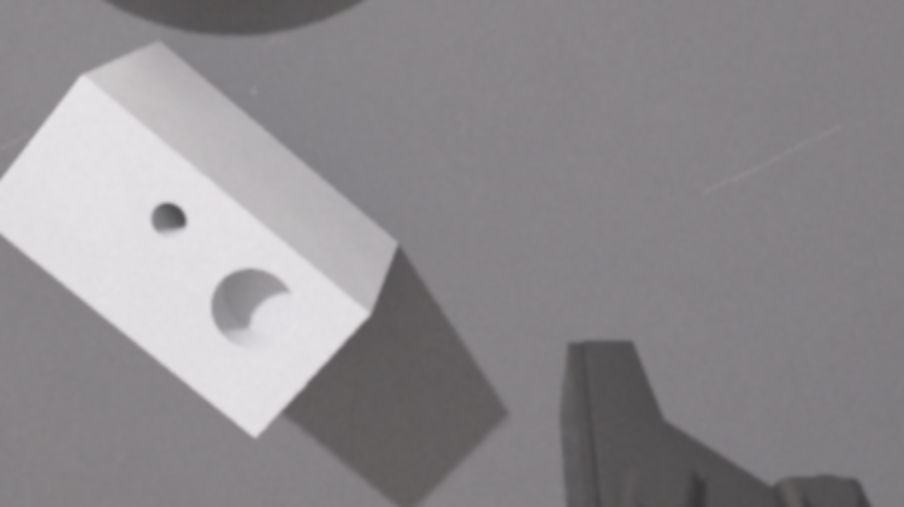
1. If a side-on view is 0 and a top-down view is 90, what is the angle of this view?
72°
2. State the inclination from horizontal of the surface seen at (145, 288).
0°
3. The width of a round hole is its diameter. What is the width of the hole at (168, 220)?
0.4 in
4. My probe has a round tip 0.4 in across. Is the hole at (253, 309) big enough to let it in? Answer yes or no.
yes
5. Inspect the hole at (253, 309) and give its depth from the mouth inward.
0.5 in
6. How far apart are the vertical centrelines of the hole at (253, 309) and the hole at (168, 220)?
1.2 in
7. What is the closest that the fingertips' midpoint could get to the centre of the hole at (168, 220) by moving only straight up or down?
2.6 in
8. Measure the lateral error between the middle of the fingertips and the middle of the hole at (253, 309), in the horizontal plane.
2.6 in
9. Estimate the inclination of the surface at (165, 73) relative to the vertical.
0°
